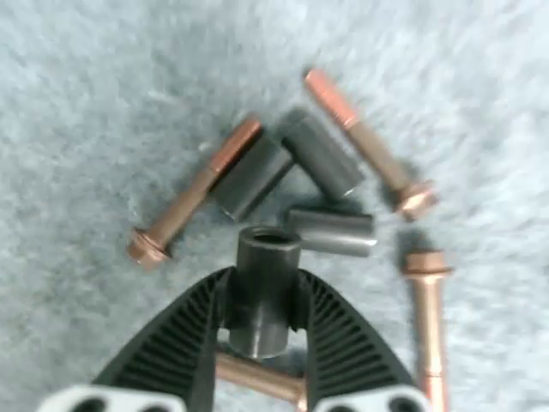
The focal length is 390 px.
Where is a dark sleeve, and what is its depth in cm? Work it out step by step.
Location: (268, 249)
Edge pixels: (252, 357), (270, 227)
Size in pixels = sqrt((270 - 252)^2 + (357 - 227)^2) = 131 px
True size ≈ 4.0 cm
Distance = focal length * true size / size in pixels = 390 * 4.0 / 131 = 11.9 cm
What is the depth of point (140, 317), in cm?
16.1
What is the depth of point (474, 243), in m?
0.16
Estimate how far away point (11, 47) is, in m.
0.17
